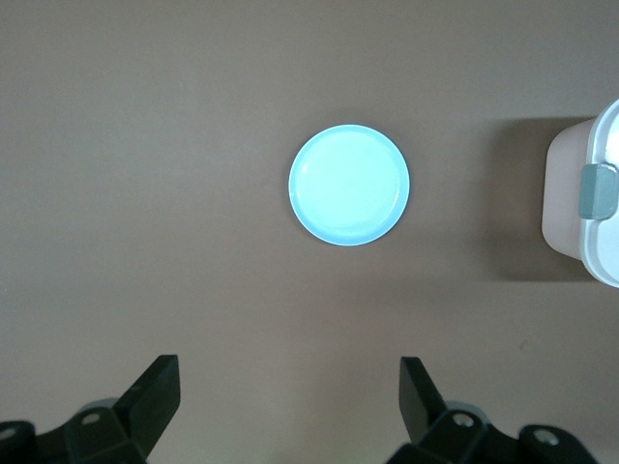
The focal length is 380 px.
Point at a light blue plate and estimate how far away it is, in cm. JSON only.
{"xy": [349, 186], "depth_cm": 59.1}
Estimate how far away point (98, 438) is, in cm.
9.6
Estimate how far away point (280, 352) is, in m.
0.638
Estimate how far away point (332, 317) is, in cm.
62.7
